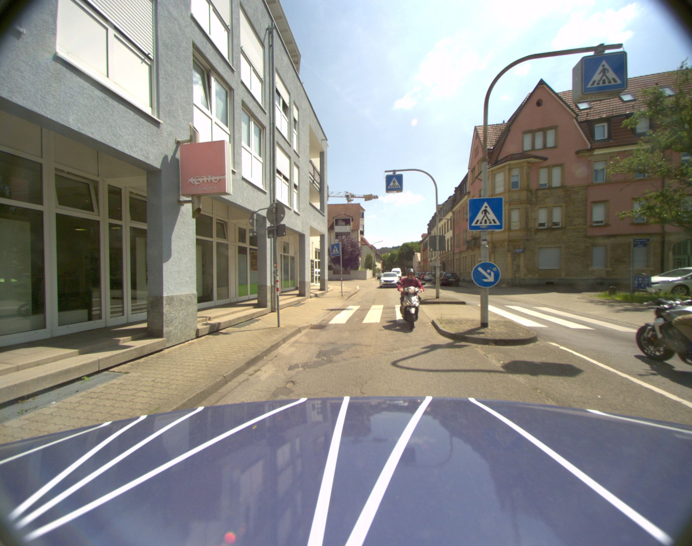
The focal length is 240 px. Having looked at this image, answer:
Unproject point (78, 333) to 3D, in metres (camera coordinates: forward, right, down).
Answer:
(4.57, -5.06, 1.10)

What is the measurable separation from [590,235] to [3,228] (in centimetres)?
2950

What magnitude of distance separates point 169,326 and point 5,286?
2.43m

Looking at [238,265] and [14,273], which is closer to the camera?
[14,273]

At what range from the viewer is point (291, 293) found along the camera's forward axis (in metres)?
14.1

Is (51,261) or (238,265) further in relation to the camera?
(238,265)

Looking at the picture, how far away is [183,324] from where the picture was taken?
16.4 feet

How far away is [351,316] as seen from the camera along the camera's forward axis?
9050 millimetres

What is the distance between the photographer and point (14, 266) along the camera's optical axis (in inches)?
162

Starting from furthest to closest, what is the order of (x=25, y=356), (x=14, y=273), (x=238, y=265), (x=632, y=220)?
(x=632, y=220) → (x=238, y=265) → (x=14, y=273) → (x=25, y=356)

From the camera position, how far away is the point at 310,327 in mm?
7466

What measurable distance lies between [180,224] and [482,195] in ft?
21.4

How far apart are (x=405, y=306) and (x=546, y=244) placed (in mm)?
20643

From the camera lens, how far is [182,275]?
5.00 m

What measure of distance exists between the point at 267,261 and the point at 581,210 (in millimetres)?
24605

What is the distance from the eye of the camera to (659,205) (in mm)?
12101

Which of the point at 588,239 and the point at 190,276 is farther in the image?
the point at 588,239

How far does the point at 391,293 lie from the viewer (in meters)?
14.4

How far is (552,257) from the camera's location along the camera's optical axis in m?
20.3

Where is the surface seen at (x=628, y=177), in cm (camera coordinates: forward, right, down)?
(1860, 2149, -750)

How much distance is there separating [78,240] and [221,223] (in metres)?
6.87

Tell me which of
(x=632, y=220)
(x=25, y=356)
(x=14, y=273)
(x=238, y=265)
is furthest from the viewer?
(x=632, y=220)

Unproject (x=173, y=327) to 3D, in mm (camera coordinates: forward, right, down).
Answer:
(4771, -3421, 1024)
